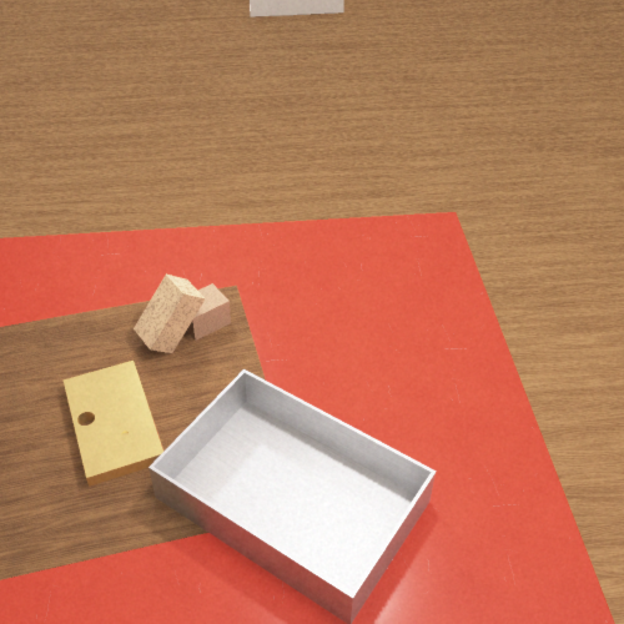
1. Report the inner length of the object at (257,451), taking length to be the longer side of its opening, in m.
0.289
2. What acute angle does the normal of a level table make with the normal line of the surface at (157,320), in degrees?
49
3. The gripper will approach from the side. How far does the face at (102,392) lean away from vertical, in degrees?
90
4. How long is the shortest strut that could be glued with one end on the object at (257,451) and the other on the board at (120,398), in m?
0.025
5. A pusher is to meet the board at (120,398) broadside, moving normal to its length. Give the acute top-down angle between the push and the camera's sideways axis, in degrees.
23
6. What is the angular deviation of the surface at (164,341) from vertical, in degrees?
1
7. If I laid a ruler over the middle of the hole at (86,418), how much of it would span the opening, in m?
0.025
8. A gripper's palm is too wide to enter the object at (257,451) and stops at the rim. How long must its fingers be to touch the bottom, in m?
0.063
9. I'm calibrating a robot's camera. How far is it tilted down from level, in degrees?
44
